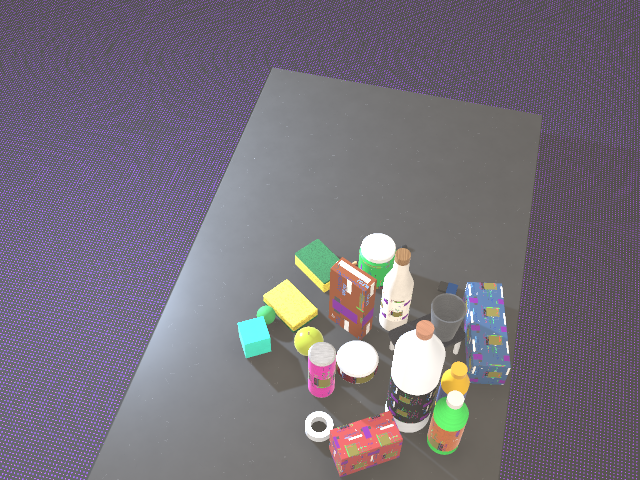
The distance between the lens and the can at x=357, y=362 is one hundred sixty centimetres.
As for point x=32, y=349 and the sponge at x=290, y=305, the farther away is point x=32, y=349.
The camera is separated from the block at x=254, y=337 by one hundred sixty-one centimetres.
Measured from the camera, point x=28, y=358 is two hundred thirty-four centimetres away.
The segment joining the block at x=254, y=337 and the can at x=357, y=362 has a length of twenty-one centimetres.
